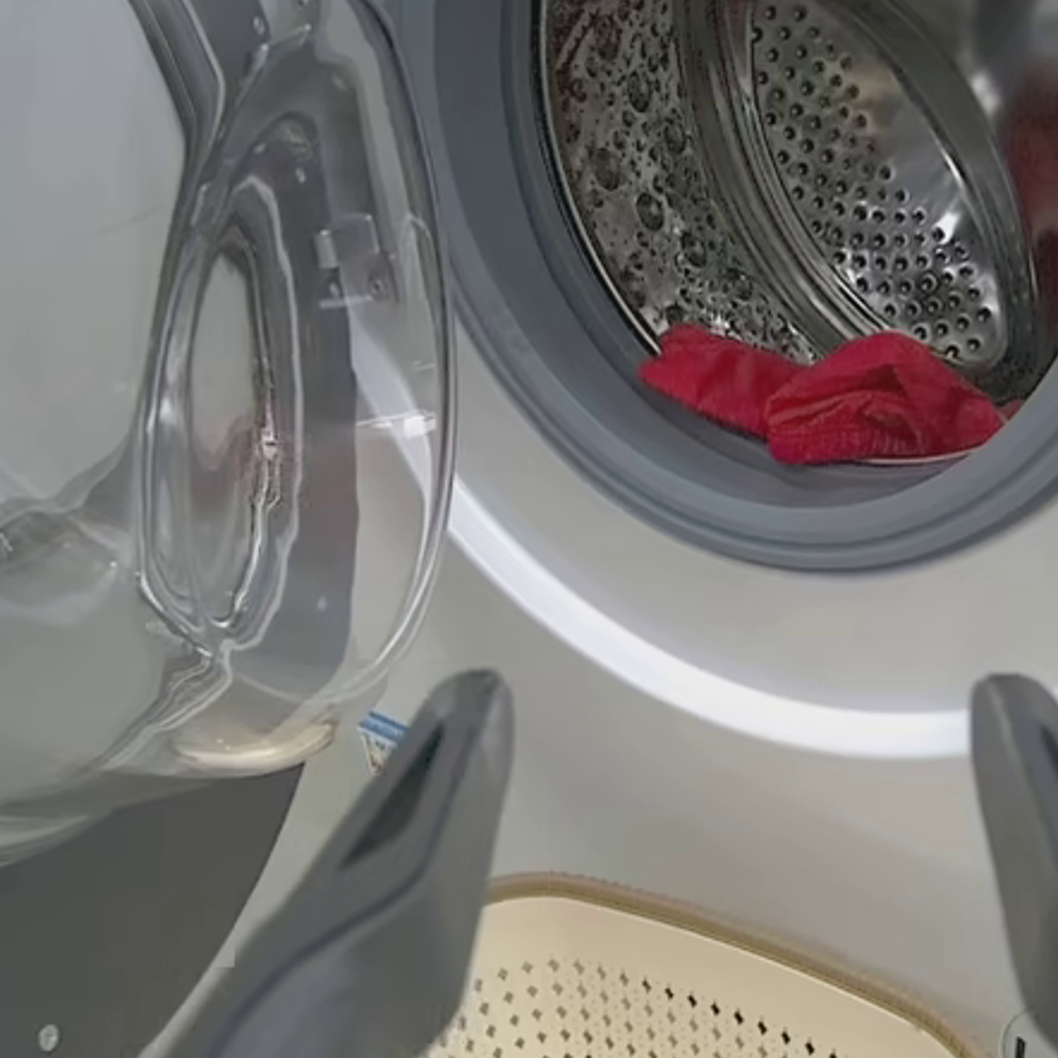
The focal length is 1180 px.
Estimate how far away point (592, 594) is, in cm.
53.5
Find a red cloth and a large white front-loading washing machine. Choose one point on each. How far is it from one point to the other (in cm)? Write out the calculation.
Red cloth: pixel (879, 403), depth ≈ 49.5 cm
Large white front-loading washing machine: pixel (39, 216), depth ≈ 22.5 cm
Offset across the image ≈ 20.6 cm
Depth offset = 49.5 - 22.5 = 27.0 cm
Distance = √(offset across the image² + depth offset²) = √(20.6² + 27.0²) = 34.0 cm
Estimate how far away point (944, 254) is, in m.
0.741
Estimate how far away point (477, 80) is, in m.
0.465
